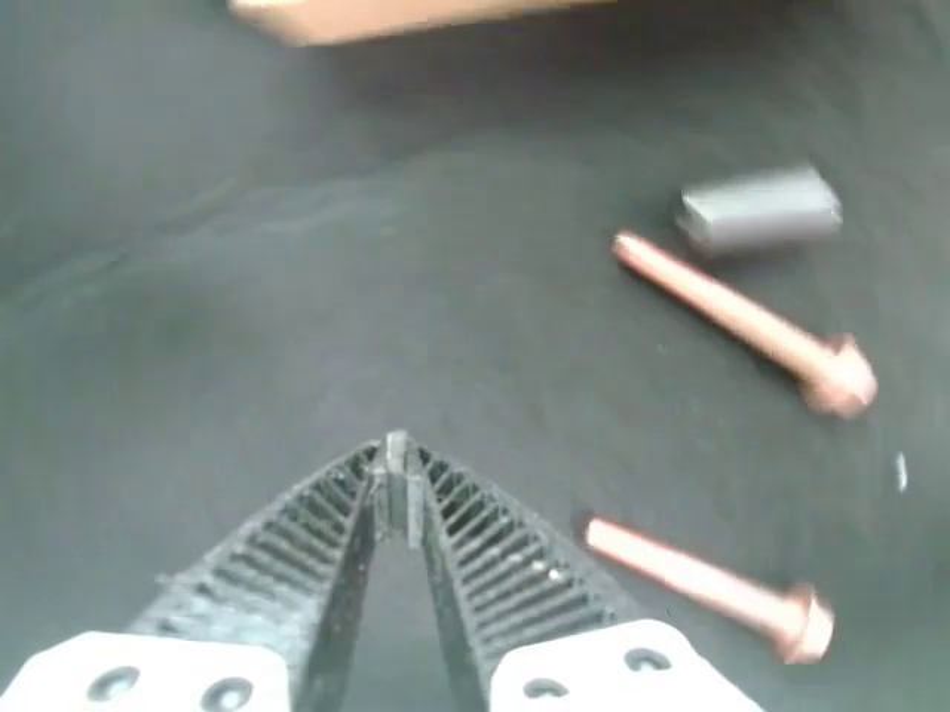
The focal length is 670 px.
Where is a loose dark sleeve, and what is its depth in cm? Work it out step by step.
Location: (759, 208)
Edge pixels: (752, 174), (765, 247)
Size in the image = sqrt((765 - 752)^2 + (247 - 174)^2) = 74 px
Physical size ≈ 2.1 cm
Distance = focal length * physical size / size in the image = 670 * 2.1 / 74 = 19.0 cm
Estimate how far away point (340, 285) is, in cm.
20.7
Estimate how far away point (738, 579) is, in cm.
20.7
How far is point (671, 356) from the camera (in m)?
0.200
